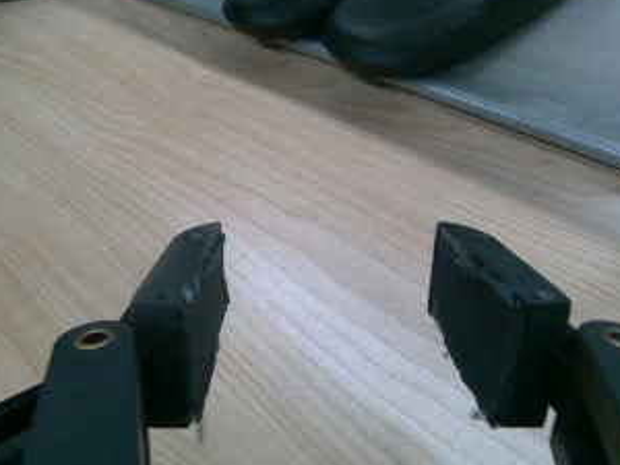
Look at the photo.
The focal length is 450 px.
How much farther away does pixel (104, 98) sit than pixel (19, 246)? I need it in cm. 6.8
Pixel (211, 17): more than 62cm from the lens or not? nope
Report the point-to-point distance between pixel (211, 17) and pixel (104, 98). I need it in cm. 10.6
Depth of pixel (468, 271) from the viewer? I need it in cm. 8.6
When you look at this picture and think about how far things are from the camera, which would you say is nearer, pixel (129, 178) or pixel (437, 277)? pixel (437, 277)
